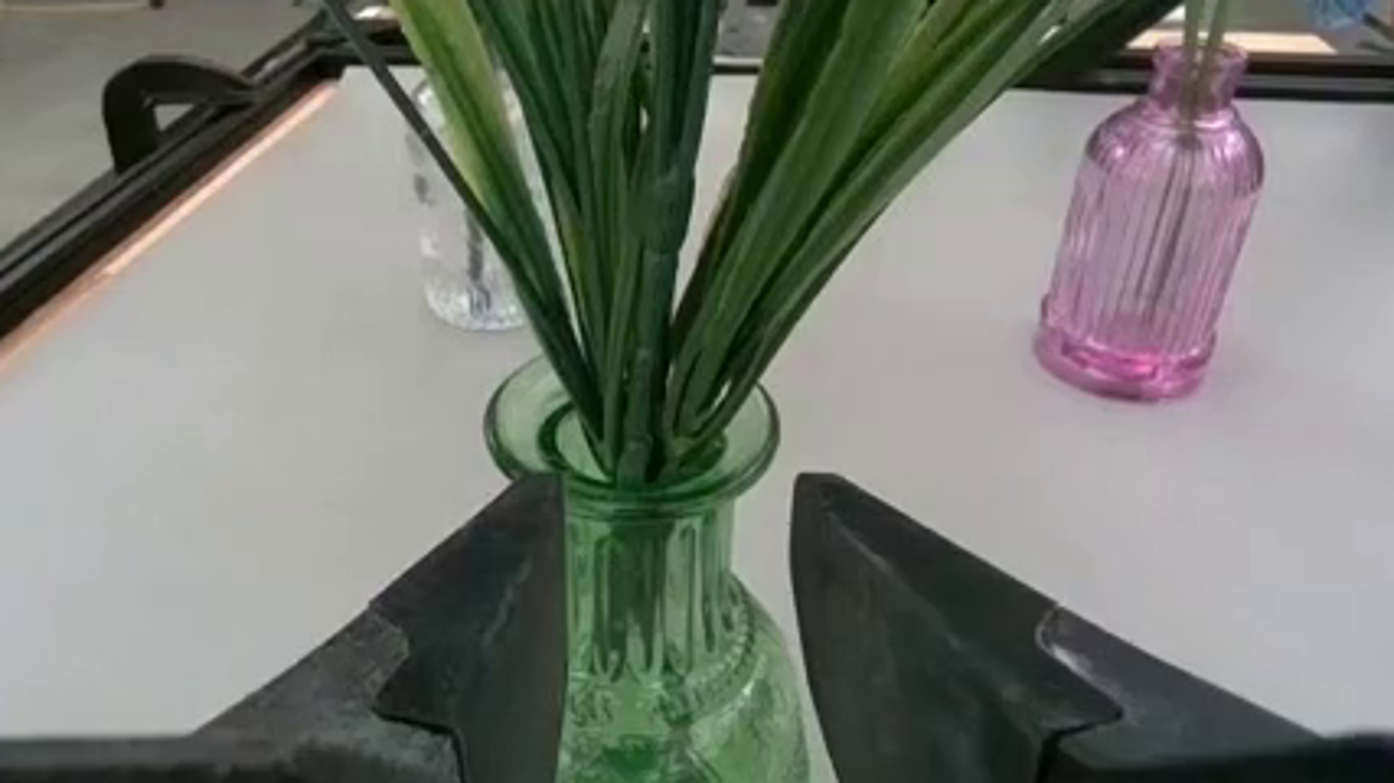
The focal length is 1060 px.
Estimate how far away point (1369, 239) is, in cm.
51.0
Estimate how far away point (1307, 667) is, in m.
0.299
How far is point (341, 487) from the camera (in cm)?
37.8
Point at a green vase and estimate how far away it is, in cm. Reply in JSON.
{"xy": [683, 771], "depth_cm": 19.4}
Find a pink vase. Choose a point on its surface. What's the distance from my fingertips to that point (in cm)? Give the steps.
Where the fingertips would meet: pixel (679, 528), depth ≈ 11.0 cm
Pink vase: pixel (1170, 171), depth ≈ 38.0 cm
Forward = object depth - fingertip depth = 38.0 - 11.0 = 27.0 cm
Right of the fingertips ≈ 20.3 cm
Down from the fingertips ≈ -8.1 cm
Straight-line distance = sqrt(forward^2 + right^2 + down^2) = sqrt(27.0^2 + 20.3^2 + (-8.1)^2) = 34.7 cm
